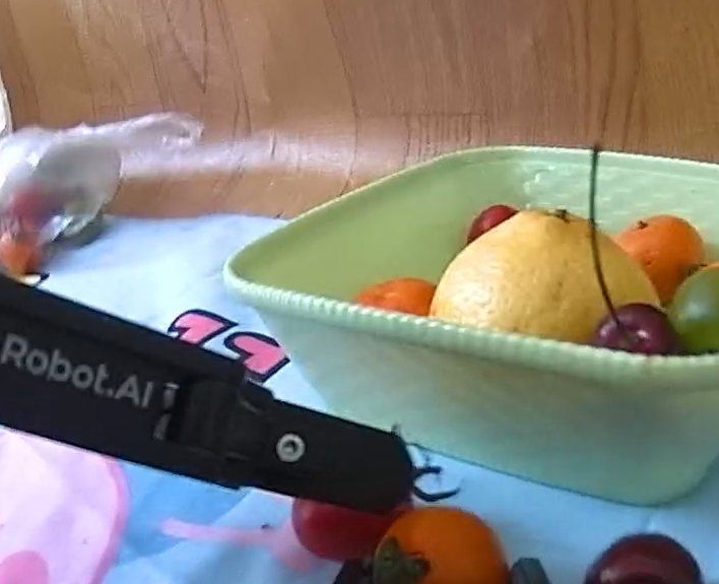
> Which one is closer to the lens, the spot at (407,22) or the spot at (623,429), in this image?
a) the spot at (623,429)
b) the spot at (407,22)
a) the spot at (623,429)
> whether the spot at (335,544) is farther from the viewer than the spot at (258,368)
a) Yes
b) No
b) No
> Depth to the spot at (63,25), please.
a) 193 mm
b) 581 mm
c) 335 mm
b) 581 mm
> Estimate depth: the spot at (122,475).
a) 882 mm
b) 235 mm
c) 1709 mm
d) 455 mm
b) 235 mm
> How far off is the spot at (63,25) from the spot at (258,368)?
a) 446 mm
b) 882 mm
a) 446 mm
